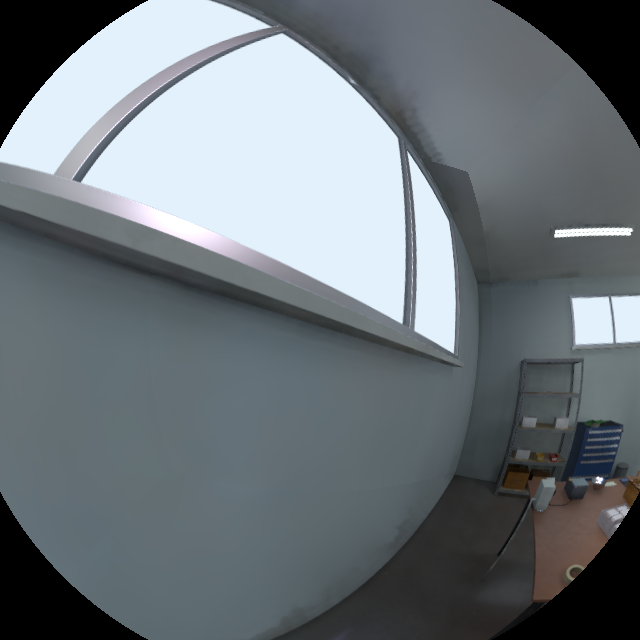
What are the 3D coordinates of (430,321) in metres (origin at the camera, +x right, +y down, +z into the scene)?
(0.485, 0.007, 0.877)

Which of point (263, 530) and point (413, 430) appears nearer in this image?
point (263, 530)

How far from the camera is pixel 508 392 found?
2.134 m

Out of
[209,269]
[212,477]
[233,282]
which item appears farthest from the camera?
[212,477]

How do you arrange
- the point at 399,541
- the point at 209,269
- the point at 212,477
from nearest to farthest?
1. the point at 209,269
2. the point at 212,477
3. the point at 399,541

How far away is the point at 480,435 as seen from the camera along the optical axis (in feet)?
7.355

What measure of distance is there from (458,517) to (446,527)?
0.834 feet

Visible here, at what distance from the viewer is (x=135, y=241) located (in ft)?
0.502

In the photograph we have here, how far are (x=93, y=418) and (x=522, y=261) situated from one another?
3.454 metres

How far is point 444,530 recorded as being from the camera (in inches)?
44.18

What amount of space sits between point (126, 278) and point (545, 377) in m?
3.750

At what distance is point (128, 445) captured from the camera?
0.181m

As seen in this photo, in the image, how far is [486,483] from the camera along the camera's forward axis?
1.814 m

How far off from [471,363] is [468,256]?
1.309 metres

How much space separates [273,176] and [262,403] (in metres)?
0.409

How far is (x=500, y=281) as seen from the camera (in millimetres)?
2522

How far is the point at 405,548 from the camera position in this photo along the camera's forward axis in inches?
38.78

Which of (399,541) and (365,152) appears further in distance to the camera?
(399,541)

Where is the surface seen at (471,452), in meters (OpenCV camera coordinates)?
(2.214, 1.936, 2.243)

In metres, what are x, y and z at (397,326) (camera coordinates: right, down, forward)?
(0.214, 0.018, 0.579)

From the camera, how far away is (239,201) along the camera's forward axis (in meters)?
0.301

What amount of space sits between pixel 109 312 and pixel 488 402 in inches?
142.26
